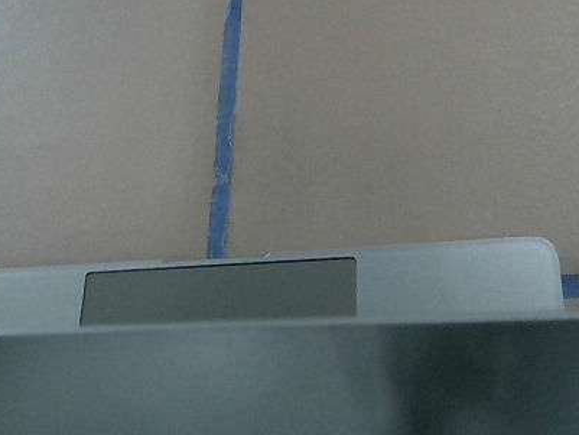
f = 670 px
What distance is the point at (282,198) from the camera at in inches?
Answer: 12.8 in
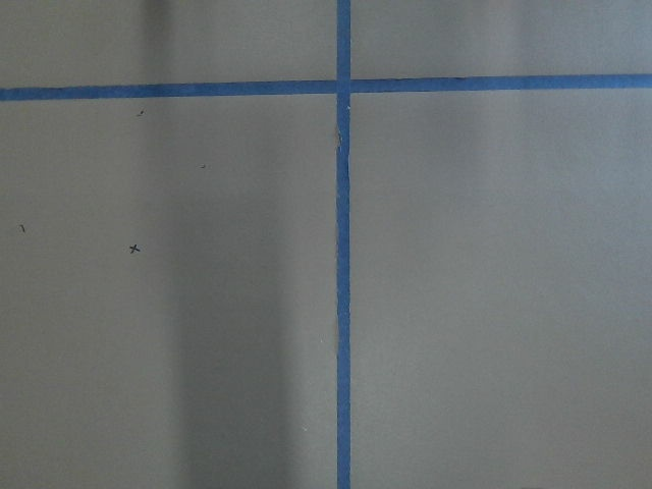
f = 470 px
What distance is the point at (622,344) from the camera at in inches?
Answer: 14.1 in
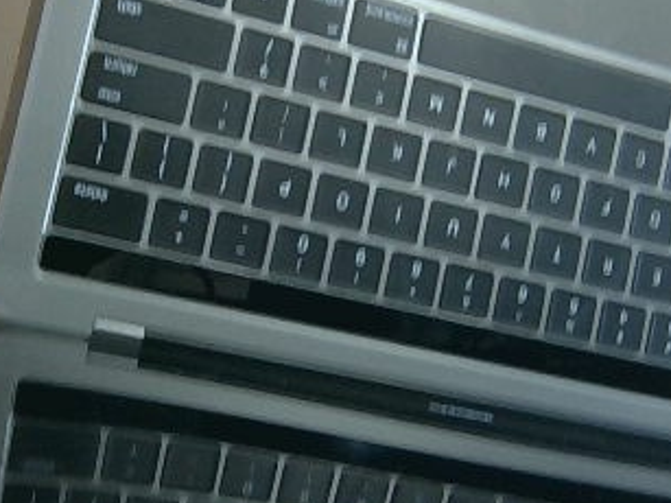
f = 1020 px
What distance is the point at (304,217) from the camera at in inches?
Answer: 12.4 in
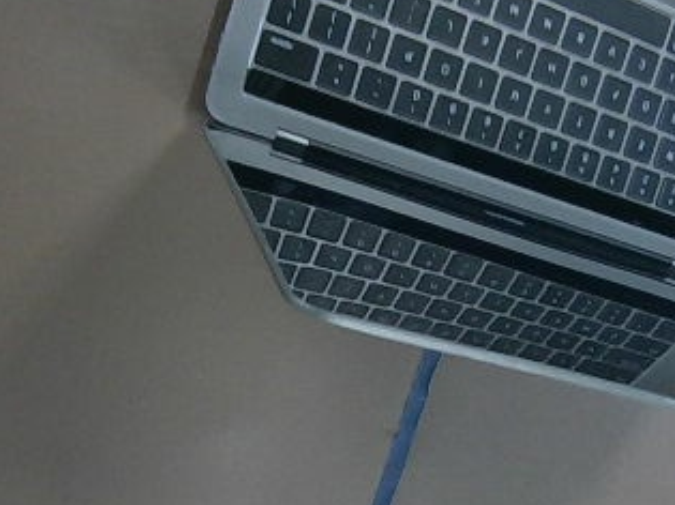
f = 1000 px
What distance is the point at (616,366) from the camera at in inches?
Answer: 11.7 in
